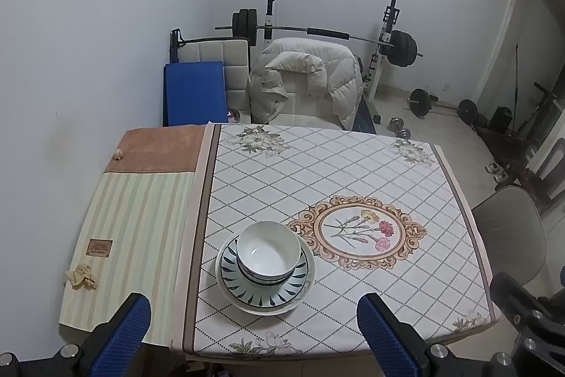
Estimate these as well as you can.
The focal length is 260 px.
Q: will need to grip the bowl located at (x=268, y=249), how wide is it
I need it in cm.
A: I'd estimate 11.4cm.
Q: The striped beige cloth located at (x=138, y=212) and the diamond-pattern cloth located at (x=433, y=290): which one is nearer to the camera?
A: The diamond-pattern cloth is closest.
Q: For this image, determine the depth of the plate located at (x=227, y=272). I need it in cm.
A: About 53.5cm from the camera.
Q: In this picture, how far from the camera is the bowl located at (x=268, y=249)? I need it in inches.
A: I'd say 19.2in.
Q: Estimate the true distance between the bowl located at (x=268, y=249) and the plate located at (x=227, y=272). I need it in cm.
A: Approximately 10.8cm.
